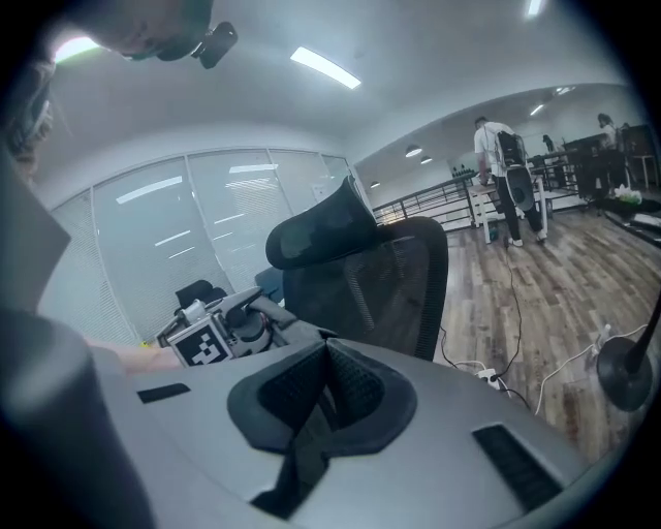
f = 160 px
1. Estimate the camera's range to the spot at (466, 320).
2.9 feet.
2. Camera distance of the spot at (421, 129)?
7.3 feet.
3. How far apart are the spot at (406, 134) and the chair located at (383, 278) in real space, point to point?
11.4 feet.
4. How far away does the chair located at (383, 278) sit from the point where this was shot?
1.0 feet.
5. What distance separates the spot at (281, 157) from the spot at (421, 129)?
8.9 feet.
